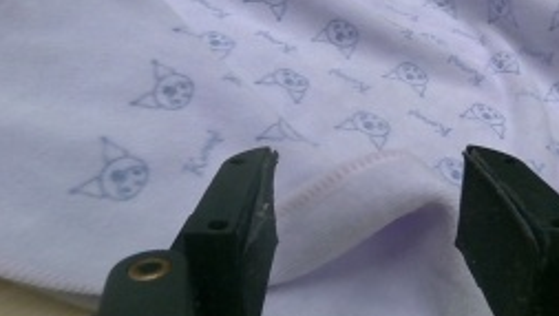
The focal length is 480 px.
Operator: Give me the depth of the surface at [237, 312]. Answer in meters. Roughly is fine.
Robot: About 0.08 meters.
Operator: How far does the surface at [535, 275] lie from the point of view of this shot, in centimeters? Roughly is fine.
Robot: About 7 centimeters.
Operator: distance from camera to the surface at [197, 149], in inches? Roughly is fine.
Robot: About 8 inches.
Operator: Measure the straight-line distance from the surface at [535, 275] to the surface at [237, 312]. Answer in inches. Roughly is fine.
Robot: About 2 inches.
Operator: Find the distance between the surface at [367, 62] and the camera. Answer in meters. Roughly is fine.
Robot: About 0.29 meters.
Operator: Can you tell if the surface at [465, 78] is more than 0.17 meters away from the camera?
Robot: Yes.
